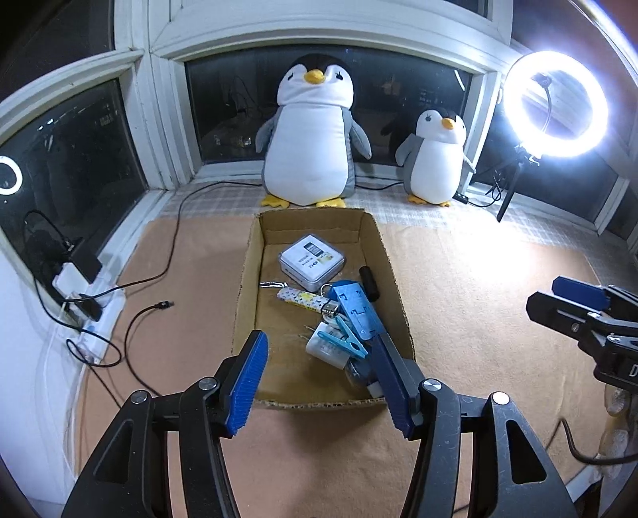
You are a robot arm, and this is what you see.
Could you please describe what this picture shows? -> Black robot grippers with blue fingertips reach over a brown work surface with an open cardboard box of small items, with two plush penguins and a lit ring light by the windows behind.
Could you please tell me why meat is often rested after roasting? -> Resting lets the juices settle back through the meat, so less is lost when it is sliced.
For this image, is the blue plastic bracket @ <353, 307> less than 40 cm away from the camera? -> Yes
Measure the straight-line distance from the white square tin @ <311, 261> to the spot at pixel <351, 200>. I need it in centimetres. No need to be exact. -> About 22 cm, straight-line.
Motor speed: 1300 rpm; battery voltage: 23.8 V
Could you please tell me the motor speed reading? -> The motor speed is 1300 rpm.
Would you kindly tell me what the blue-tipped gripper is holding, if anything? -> Nothing that can be seen.
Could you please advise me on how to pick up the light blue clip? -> Grip it gently from the sides and lift it slowly so it doesn't snag on the items around it.
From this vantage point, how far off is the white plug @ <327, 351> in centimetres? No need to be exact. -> Estimated at 25 cm.
